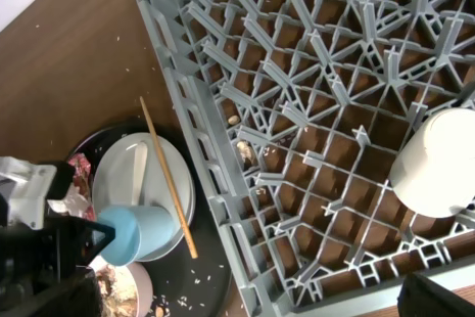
Tell me the sideways offset of the white cup located at (447, 160) relative to the end effector. 15.6cm right, roughly.
how much further does the gripper need to advance to be level with the white cup located at (447, 160) Still 16.4cm.
